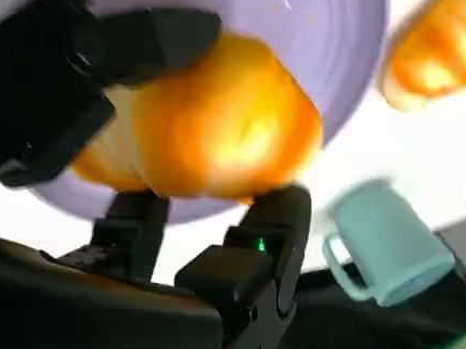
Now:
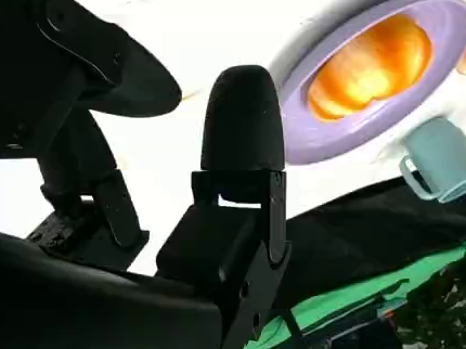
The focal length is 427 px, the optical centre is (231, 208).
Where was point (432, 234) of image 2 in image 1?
[394, 341]
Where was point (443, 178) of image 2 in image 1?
[382, 267]
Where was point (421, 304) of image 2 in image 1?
out of view
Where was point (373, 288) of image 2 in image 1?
out of view
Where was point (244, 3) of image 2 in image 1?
out of view
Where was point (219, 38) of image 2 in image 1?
out of view
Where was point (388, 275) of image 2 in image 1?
out of view
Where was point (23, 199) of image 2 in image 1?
out of view
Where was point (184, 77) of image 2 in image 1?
out of view
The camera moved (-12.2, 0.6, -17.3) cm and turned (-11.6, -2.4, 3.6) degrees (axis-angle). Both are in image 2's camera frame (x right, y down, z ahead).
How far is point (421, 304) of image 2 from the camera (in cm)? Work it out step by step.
Same point in image 1: out of view, so can't triangulate
Estimated depth ≈ 411.8 cm
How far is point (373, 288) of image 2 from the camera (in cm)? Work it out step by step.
Same point in image 1: out of view, so can't triangulate
Estimated depth ≈ 109.2 cm
